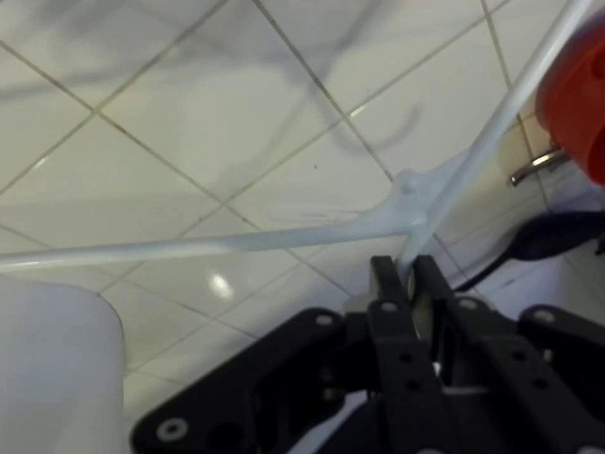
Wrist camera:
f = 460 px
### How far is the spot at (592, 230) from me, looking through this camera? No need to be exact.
Approximately 47 cm.

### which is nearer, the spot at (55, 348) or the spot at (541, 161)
The spot at (55, 348).

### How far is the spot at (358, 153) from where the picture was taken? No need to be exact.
Approximately 35 cm.

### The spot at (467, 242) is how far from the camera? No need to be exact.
Approximately 49 cm.

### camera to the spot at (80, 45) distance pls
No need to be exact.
Approximately 25 cm.

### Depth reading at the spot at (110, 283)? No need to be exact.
Approximately 39 cm.

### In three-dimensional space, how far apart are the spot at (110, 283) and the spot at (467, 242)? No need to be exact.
Approximately 35 cm.

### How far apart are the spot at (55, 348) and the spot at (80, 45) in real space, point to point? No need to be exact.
Approximately 21 cm.

